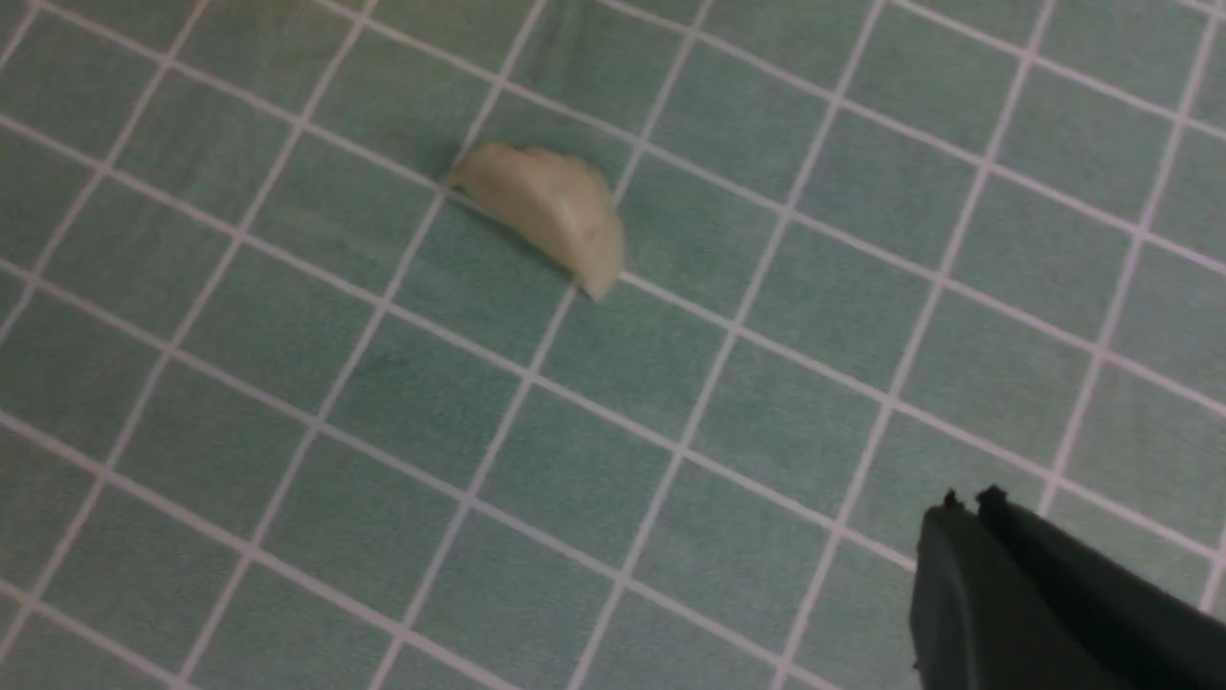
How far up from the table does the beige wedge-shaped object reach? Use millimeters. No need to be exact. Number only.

26

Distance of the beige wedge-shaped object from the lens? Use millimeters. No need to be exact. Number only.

237

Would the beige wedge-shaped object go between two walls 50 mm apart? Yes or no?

yes

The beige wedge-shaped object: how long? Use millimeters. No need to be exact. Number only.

51

